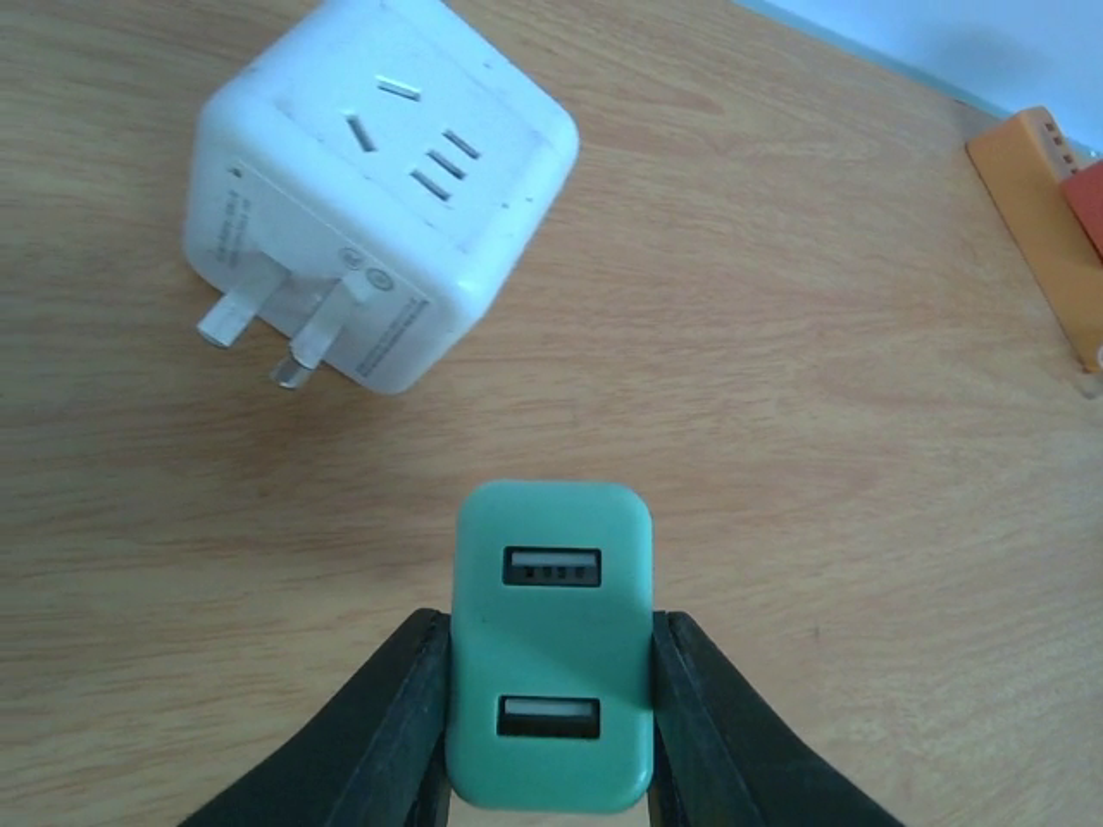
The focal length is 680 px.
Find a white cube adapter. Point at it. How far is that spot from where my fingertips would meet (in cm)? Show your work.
Where the fingertips would meet: at (550, 647), depth ≈ 9.5 cm
White cube adapter: at (380, 190), depth ≈ 11.3 cm
Ahead = object depth − fingertip depth = 11.3 − 9.5 = 1.8 cm
Right of the fingertips ≈ -2.9 cm
Down from the fingertips ≈ -7.1 cm
Distance = √(ahead² + right² + down²) = √(1.8² + (-2.9)² + (-7.1)²) = 7.9 cm
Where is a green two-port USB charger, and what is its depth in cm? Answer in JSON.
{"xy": [552, 665], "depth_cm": 8.3}
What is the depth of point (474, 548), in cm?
8.7
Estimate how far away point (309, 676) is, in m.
0.138
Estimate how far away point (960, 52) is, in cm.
41.9
